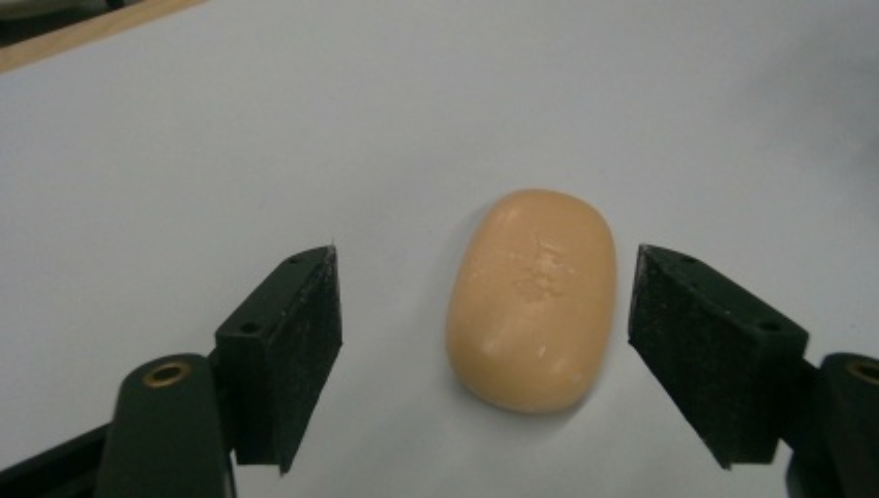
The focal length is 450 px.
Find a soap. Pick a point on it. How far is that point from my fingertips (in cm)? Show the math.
Where the fingertips would meet: pixel (480, 275), depth ≈ 11.2 cm
Soap: pixel (529, 320), depth ≈ 15.1 cm
Ahead = object depth - fingertip depth = 15.1 - 11.2 = 3.9 cm
Right of the fingertips ≈ 2.0 cm
Down from the fingertips ≈ 1.8 cm
Distance = sqrt(ahead^2 + right^2 + down^2) = sqrt(3.9^2 + 2.0^2 + 1.8^2) = 4.7 cm
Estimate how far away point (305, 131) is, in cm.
24.1
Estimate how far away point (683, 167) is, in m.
0.22
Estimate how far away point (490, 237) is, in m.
0.17
